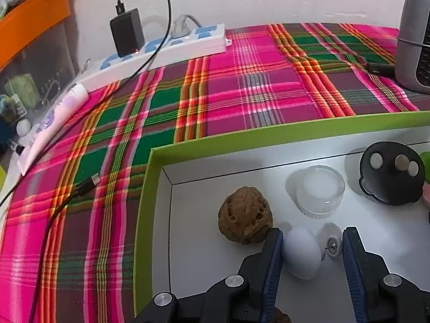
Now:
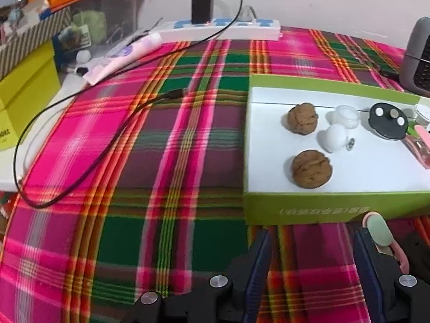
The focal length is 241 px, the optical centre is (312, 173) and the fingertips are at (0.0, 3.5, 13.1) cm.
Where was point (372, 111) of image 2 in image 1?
[365, 161]
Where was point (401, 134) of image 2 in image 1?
[415, 191]
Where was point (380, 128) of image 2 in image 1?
[381, 190]
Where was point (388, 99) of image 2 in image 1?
[387, 127]
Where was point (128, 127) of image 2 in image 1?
[50, 246]
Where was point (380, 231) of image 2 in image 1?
out of view
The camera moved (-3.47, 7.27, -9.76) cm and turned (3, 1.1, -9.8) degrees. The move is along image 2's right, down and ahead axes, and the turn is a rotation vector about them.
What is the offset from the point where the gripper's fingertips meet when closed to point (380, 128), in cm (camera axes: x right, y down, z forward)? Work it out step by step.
Same point in image 1: (381, 190)
Lens distortion: small
Without the rotation = (381, 190) rotated by (-3, -1.1, 9.8) degrees = (371, 214)
Shift in y = 214 - 128 = 86 px
Pixels from centre = 214 - 173 = 41 px
Depth = (focal length * move down - pixels from centre * move ahead) / shift = (241 * 7.27 - 41 * (-9.76)) / 86 = (1752.07 - (-400.16)) / 86 = 2152.23 / 86 = 25.0 cm
Right of the camera ~ 7.5 cm
Down from the camera ~ -4.9 cm
Offset = (right, down, depth) - fingertips = (7.5, -4.9, 25.0) - (0.0, 3.5, 13.1) = (7.5, -8.4, 11.9) cm
Between the fingers? no
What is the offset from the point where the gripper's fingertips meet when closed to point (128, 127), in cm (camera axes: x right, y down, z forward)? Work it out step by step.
Same point in image 1: (50, 246)
Lens distortion: too large to triangulate
Depth by eye ~ 18.7 cm
Right of the camera ~ -18.4 cm
Down from the camera ~ -4.6 cm
Offset = (right, down, depth) - fingertips = (-18.4, -4.6, 18.7) - (0.0, 3.5, 13.1) = (-18.4, -8.1, 5.6) cm
Between the fingers? no
